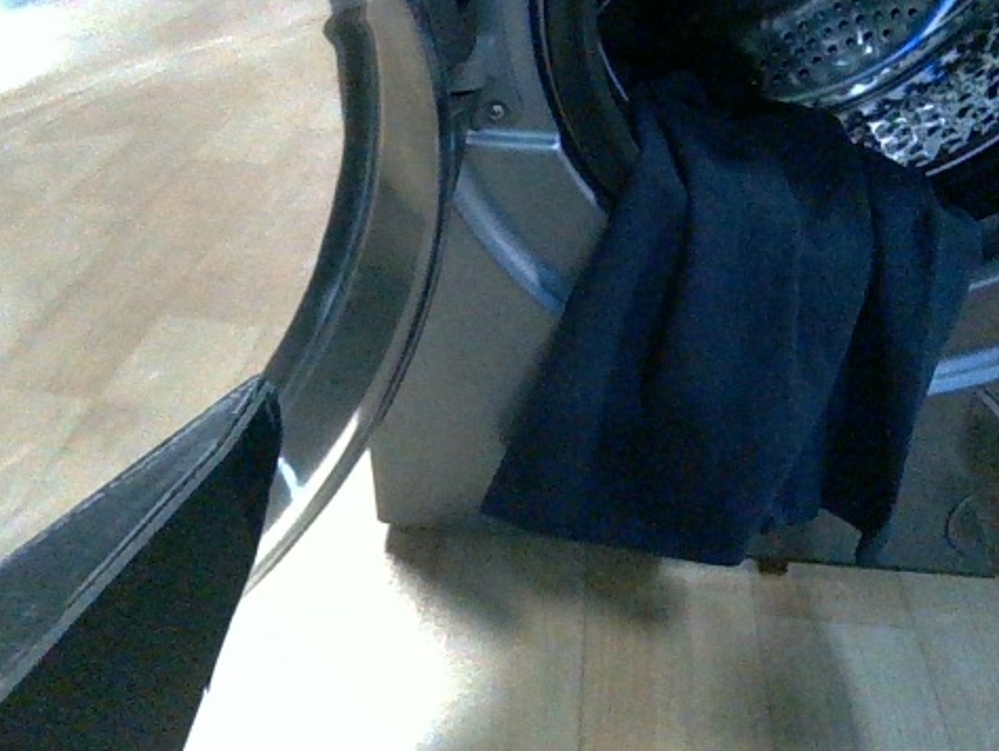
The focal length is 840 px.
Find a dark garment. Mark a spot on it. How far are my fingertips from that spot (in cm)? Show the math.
Where the fingertips would meet: at (619, 410), depth ≈ 10.2 cm
Dark garment: at (768, 298), depth ≈ 46.7 cm
Ahead = object depth - fingertip depth = 46.7 - 10.2 = 36.5 cm
Right of the fingertips ≈ 12.0 cm
Down from the fingertips ≈ 0.4 cm
Distance = sqrt(ahead^2 + right^2 + down^2) = sqrt(36.5^2 + 12.0^2 + 0.4^2) = 38.4 cm
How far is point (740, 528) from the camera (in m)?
0.504
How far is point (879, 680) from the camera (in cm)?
59.1
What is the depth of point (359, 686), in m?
0.574
